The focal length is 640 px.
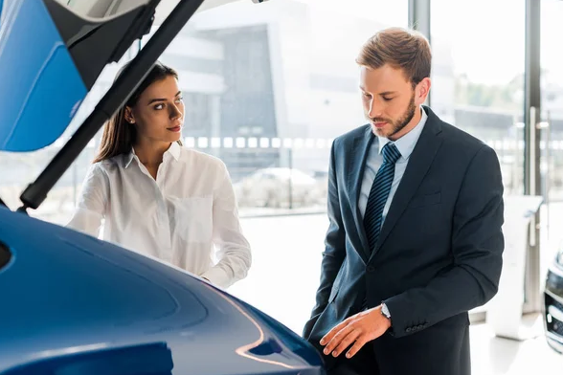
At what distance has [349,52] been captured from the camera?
4448 mm

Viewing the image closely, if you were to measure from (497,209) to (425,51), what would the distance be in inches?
15.9

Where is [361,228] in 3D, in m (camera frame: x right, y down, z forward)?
(0.18, 0.09, 1.45)

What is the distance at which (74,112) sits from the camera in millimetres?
690

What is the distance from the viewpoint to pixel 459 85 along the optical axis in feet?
17.1

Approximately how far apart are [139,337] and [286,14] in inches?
145

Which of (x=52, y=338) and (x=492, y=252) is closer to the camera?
(x=52, y=338)

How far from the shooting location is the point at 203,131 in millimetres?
3814

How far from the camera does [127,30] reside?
70cm

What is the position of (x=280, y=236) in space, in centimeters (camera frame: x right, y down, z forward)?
(-1, 33, 425)

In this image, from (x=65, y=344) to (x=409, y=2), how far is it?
4488 millimetres

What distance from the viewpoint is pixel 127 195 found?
1.61 m

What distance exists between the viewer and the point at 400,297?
4.23ft

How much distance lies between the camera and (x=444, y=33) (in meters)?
4.97

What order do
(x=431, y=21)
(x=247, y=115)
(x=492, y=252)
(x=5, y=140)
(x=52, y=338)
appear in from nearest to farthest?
(x=52, y=338) → (x=5, y=140) → (x=492, y=252) → (x=247, y=115) → (x=431, y=21)

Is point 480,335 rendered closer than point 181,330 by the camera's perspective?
No

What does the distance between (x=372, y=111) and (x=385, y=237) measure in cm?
30

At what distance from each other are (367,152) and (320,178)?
2846 millimetres

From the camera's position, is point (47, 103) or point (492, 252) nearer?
point (47, 103)

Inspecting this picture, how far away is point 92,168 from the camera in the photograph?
1.65 m

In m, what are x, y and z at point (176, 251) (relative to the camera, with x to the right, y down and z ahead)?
(-0.26, 0.16, 1.61)

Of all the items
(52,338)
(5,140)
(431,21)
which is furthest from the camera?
(431,21)

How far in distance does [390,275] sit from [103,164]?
0.78 meters
